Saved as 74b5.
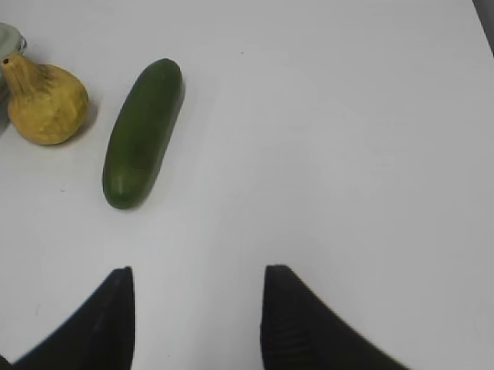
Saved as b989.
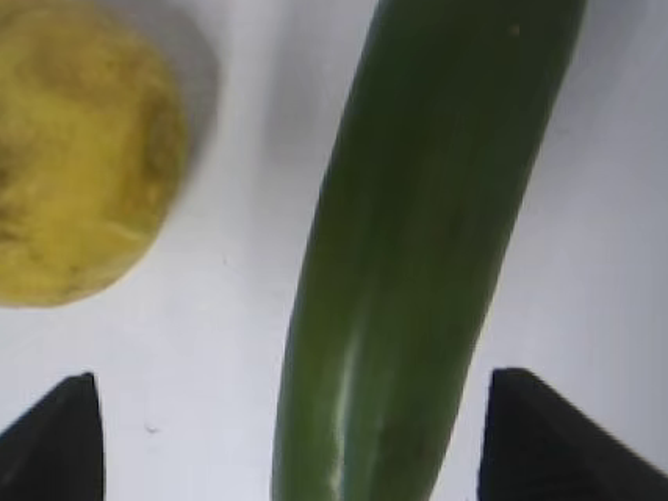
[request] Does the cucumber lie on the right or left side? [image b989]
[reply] right
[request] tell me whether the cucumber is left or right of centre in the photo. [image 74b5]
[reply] left
